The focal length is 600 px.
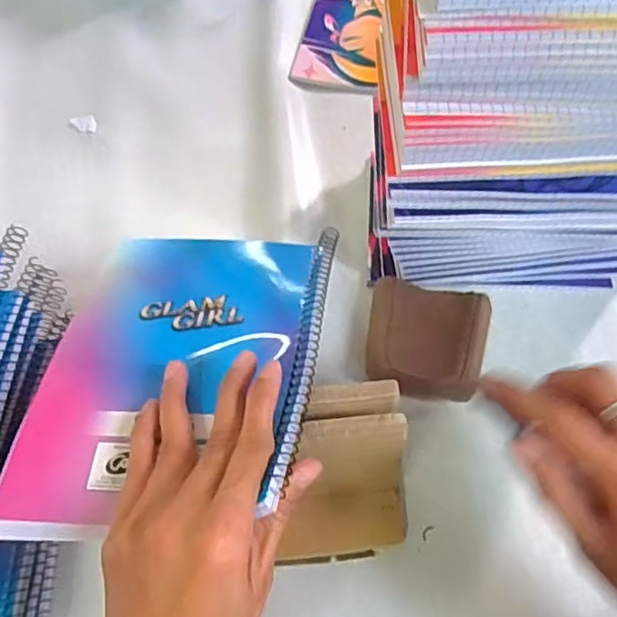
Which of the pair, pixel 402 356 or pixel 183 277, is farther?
pixel 402 356

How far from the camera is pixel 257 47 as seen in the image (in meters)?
0.648

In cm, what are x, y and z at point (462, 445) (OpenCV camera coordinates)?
(10.4, 9.2, 40.3)

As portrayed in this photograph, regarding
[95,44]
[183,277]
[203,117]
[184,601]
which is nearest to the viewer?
[184,601]

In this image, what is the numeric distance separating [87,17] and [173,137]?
22.9 cm

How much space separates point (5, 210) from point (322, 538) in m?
0.404

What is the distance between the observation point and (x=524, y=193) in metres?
0.393

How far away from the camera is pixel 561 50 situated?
306 millimetres

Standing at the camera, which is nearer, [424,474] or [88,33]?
[424,474]

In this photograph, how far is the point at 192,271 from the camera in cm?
38.6

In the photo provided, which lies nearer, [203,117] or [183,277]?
[183,277]

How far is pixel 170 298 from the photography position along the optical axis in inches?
14.63

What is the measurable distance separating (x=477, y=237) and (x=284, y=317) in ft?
0.606

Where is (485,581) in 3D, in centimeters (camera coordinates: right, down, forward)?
(11.0, 16.9, 37.3)

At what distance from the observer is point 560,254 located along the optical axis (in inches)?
18.18

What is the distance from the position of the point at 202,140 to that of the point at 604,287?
393mm

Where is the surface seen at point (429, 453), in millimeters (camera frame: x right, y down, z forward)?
(82, 97, 406)

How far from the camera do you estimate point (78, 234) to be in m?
0.540

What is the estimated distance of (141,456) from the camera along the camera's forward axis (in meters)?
0.296

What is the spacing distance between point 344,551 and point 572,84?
31.1 cm

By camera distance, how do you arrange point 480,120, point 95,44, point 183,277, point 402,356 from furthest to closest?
1. point 95,44
2. point 402,356
3. point 183,277
4. point 480,120

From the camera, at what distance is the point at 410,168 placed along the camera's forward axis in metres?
0.379

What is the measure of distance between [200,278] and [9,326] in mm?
117
